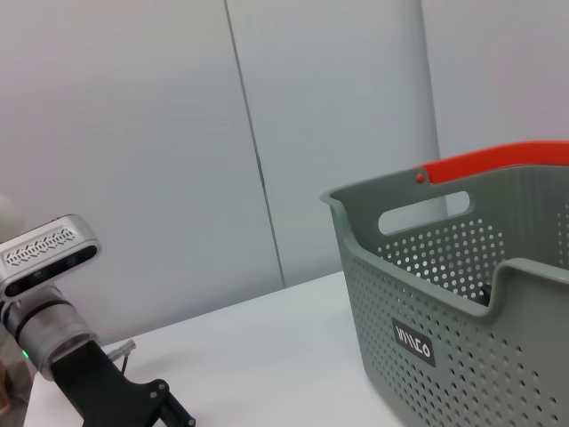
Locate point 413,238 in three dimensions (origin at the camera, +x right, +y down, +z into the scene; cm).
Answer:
(13.6, 2.6, 59.1)

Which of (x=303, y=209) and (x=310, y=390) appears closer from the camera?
(x=310, y=390)

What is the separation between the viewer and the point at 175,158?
80.9 centimetres

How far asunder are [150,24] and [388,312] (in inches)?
21.77

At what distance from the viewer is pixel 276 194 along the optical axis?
87.1 cm

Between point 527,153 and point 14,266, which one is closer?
point 14,266

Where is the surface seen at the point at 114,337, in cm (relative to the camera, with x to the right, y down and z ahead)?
(-26.8, 18.6, 82.6)

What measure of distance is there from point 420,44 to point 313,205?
1.035 ft

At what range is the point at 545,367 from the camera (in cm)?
27.0

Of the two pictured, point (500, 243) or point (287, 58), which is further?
point (287, 58)

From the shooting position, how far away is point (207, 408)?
56.6 cm

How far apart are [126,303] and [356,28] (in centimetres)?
55.6

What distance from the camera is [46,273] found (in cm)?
47.9

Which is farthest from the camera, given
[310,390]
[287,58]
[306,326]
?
[287,58]

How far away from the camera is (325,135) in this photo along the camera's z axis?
87.6cm

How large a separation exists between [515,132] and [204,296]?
20.39 inches

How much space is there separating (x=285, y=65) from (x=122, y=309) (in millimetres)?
450

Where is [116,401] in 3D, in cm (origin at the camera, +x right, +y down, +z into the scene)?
(-14.6, 15.7, 45.9)

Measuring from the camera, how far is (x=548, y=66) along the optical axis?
63.1 cm

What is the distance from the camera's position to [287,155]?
863 mm

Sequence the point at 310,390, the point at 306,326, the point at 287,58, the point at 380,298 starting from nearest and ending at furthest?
1. the point at 380,298
2. the point at 310,390
3. the point at 306,326
4. the point at 287,58

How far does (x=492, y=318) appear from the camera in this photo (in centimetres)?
29.1

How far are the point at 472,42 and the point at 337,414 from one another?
532 millimetres
